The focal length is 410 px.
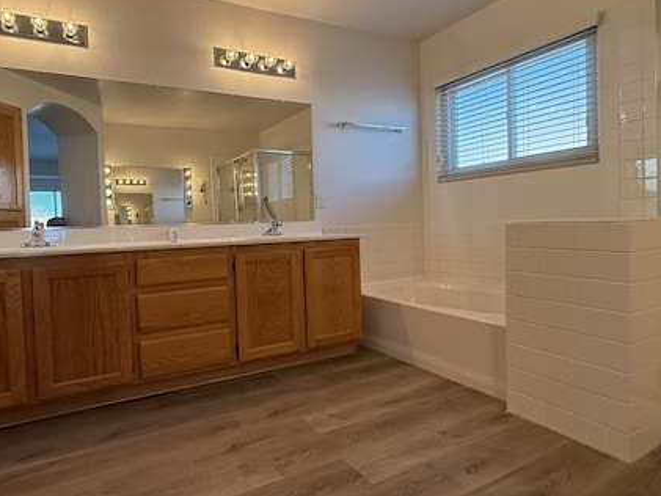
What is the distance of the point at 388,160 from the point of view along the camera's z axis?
11.6 ft

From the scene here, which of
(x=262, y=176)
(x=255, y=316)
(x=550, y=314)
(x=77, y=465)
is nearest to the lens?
(x=77, y=465)

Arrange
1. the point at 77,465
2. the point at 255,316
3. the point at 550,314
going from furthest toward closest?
the point at 255,316 > the point at 550,314 > the point at 77,465

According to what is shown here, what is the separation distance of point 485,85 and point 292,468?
3001 millimetres

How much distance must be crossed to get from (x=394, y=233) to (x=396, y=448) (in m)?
2.13

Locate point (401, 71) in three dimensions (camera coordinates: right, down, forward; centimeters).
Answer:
(57, -151, 358)

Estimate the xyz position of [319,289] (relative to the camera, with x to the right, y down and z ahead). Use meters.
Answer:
(-0.09, 0.25, 2.59)

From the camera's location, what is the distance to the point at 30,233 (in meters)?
2.07

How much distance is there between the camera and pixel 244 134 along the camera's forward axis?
2.84 metres

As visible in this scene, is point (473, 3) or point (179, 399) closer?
point (179, 399)

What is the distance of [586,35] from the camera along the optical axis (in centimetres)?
270

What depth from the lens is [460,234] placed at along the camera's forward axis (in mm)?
3486

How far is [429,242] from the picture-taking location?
3.74 m

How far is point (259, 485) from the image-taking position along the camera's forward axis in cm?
141

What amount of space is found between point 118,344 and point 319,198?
5.88 ft

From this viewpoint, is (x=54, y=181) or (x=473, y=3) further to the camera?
(x=473, y=3)

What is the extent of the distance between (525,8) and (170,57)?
239 centimetres

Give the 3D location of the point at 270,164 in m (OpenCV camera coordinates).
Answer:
(-0.46, -0.62, 2.97)

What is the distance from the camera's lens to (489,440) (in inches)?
70.3

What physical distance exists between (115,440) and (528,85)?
10.8 ft

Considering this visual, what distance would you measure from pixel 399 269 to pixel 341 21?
203 centimetres

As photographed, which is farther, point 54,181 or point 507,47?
point 507,47

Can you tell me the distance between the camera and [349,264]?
2.74m
